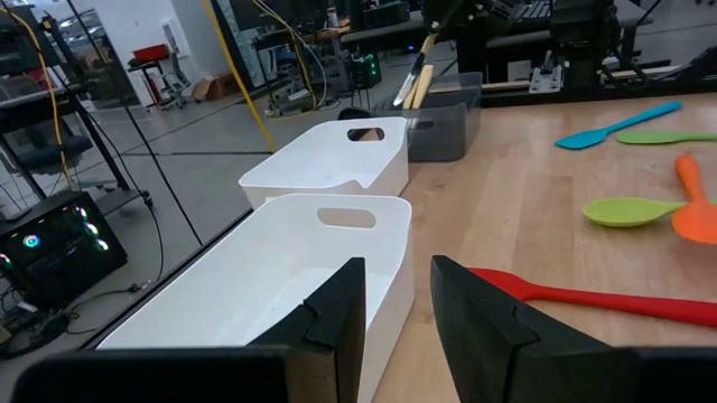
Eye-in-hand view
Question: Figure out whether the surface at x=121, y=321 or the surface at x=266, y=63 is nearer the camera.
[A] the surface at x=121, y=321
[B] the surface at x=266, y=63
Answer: [A]

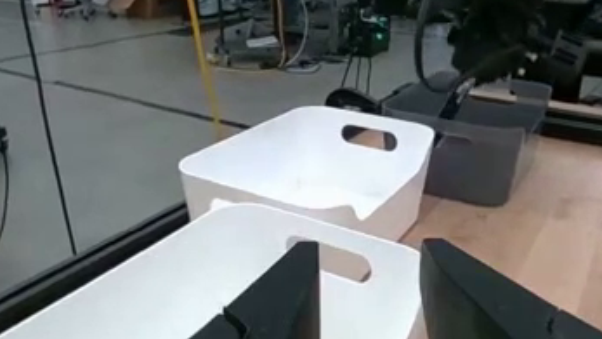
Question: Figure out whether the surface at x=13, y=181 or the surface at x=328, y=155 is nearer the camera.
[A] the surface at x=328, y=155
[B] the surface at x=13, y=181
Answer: [A]

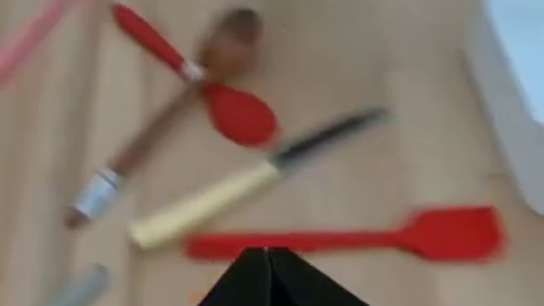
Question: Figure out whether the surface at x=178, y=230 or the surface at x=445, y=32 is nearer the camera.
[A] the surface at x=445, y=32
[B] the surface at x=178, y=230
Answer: [B]

